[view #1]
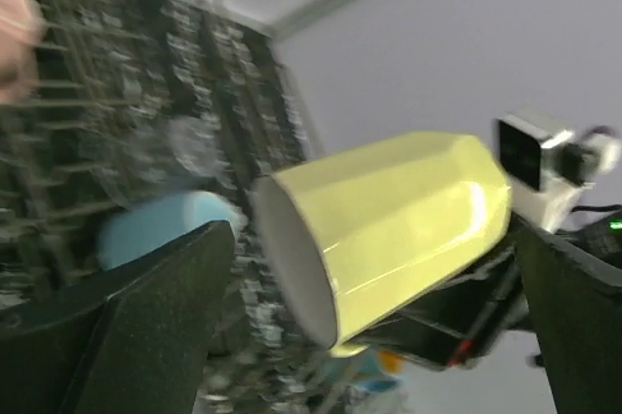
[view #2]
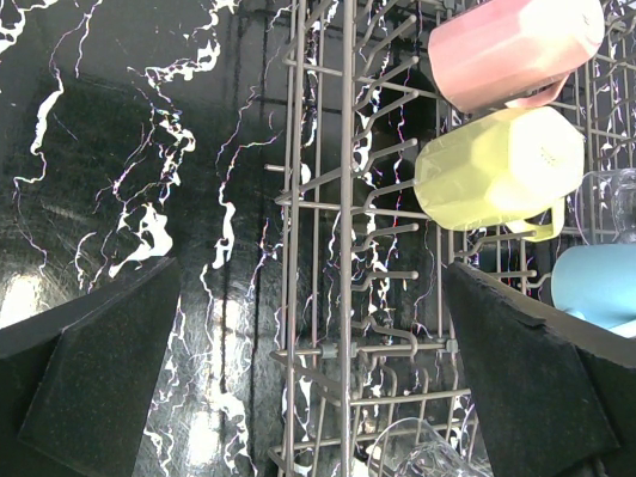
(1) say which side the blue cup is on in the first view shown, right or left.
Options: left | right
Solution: left
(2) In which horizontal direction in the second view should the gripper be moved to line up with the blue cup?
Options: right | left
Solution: right
